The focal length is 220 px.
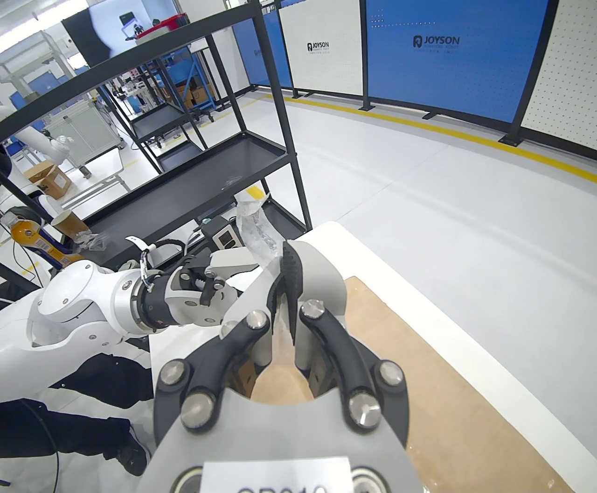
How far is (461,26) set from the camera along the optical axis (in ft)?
4.442

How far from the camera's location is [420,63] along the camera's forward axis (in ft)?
5.600

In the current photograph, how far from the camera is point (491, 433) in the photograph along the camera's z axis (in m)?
0.191

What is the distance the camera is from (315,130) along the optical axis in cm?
236.0

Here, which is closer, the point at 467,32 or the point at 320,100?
the point at 467,32

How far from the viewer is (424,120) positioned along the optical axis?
2020 millimetres

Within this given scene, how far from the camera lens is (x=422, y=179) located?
152.9 centimetres

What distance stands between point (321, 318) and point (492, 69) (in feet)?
7.428

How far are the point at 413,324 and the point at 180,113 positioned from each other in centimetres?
157.7

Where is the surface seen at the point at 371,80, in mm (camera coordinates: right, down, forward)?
(818, -1608, 2125)

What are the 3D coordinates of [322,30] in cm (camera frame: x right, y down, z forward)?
(34.9, -221.4, 220.4)

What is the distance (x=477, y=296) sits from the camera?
0.961 metres

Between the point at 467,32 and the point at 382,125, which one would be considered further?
the point at 382,125

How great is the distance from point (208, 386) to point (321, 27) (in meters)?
3.131

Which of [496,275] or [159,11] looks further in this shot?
[159,11]

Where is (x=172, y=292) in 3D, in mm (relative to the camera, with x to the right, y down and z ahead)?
(-108, 45, 211)

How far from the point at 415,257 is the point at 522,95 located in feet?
4.700

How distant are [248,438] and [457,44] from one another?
2358 mm

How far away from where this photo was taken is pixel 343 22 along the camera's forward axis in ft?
6.512

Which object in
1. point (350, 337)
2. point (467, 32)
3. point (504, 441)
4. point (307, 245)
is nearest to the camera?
point (350, 337)

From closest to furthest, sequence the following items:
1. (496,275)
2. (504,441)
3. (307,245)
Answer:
(307,245) → (504,441) → (496,275)

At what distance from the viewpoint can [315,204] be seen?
1.596 m

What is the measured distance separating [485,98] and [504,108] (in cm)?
15.2
